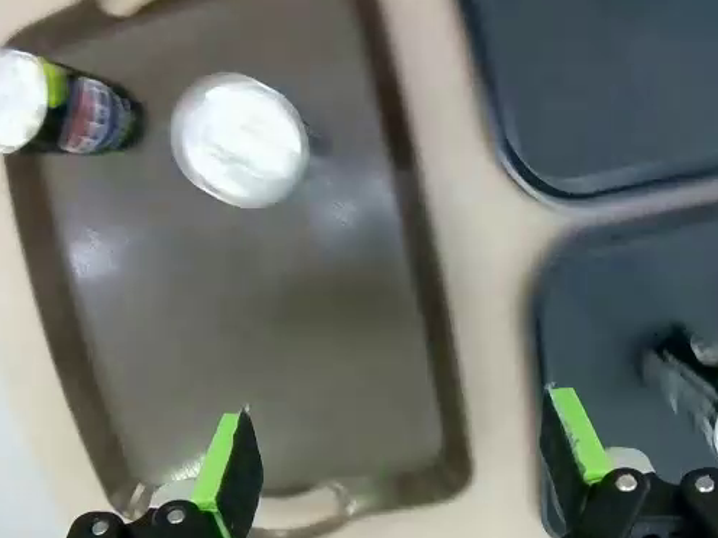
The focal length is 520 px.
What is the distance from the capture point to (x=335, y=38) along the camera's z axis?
1.014 ft

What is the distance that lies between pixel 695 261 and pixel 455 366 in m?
0.195

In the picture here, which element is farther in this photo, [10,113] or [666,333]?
[666,333]

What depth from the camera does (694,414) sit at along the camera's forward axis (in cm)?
26.1

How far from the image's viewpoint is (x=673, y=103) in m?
0.306

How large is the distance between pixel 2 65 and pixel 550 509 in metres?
0.472

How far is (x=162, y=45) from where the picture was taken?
0.313 m

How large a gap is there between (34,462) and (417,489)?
341 mm

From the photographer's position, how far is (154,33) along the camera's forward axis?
312 mm

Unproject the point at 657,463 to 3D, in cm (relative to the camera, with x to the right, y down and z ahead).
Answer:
(24.6, 16.0, 36.2)

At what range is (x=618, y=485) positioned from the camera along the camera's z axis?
8.6 centimetres

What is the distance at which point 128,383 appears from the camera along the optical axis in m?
0.364

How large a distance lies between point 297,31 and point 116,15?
0.435 ft

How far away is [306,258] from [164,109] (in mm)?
139

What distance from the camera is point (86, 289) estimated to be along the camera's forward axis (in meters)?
0.350

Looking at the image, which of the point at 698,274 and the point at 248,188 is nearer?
the point at 248,188

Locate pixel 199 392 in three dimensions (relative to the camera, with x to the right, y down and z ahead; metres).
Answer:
(-0.117, 0.090, 0.362)

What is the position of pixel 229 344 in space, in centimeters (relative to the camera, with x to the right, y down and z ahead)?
(-9.0, 5.3, 35.3)

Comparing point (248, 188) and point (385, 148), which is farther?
point (385, 148)

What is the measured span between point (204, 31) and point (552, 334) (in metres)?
0.311

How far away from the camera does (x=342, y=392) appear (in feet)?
1.171
